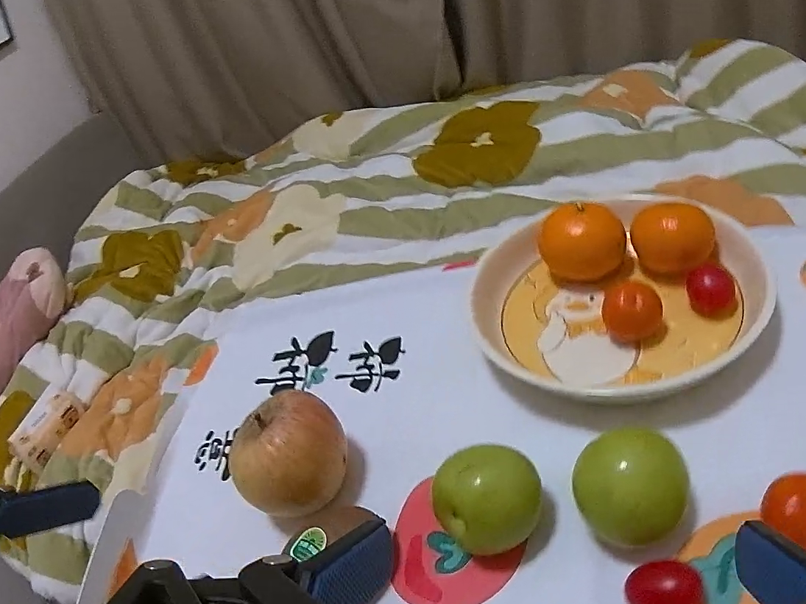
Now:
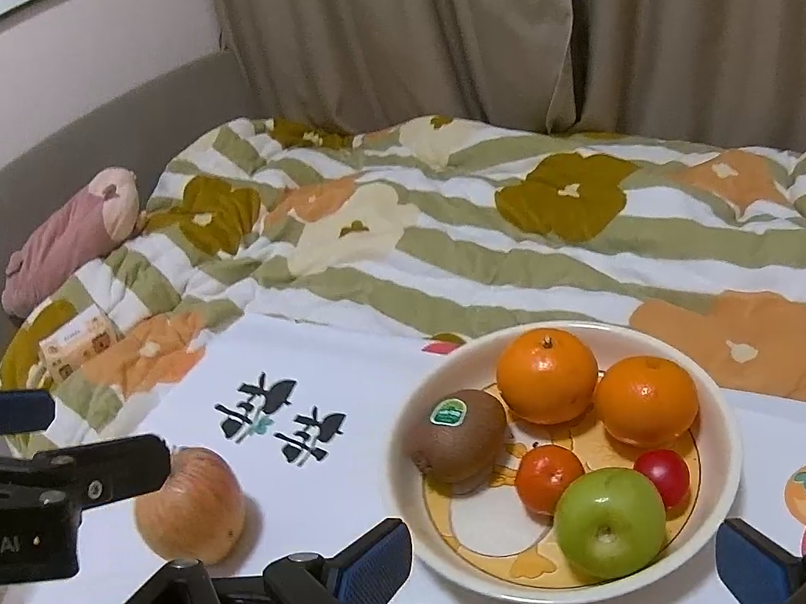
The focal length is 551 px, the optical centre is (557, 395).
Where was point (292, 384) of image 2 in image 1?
[330, 334]
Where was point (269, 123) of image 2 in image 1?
[161, 168]
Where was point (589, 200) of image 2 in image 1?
[504, 143]
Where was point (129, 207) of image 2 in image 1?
[56, 281]
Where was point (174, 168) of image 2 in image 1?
[84, 236]
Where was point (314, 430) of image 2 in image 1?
[375, 359]
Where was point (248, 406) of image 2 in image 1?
[292, 368]
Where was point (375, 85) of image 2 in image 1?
[255, 104]
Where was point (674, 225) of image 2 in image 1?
[592, 141]
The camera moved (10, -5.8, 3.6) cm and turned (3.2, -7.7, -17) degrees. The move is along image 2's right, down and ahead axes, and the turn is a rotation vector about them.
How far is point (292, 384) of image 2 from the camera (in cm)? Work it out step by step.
Match in image 1: (330, 334)
Lens distortion: too large to triangulate
Depth ≈ 39.3 cm
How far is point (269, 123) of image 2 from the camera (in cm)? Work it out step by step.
Match in image 1: (161, 168)
Lens distortion: too large to triangulate
Depth ≈ 123.3 cm
